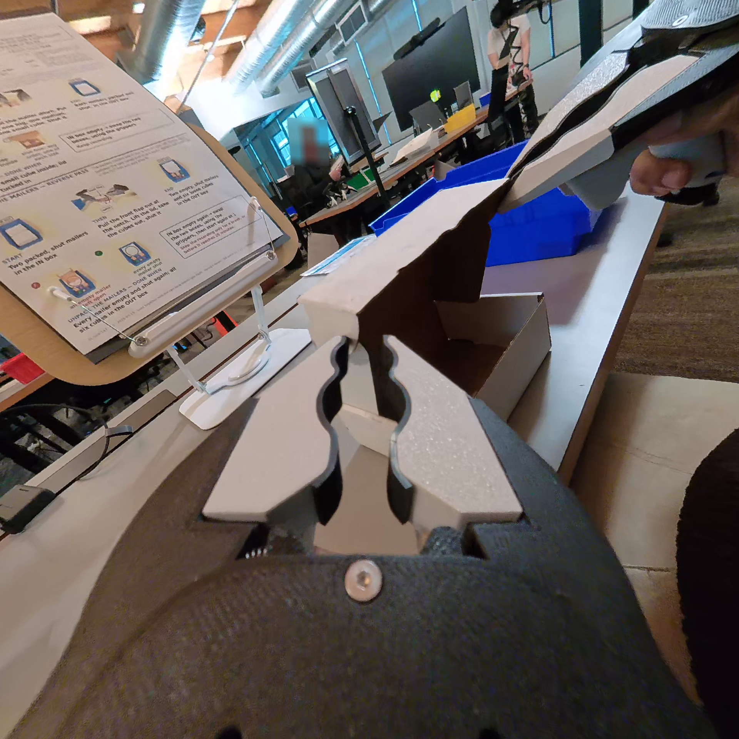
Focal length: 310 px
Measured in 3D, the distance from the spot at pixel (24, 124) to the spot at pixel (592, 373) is 62.8 cm.
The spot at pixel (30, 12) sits 41.4 cm from the camera.
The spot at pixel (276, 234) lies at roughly 44.6 cm from the camera.
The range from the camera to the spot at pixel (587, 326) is 26.8 cm.
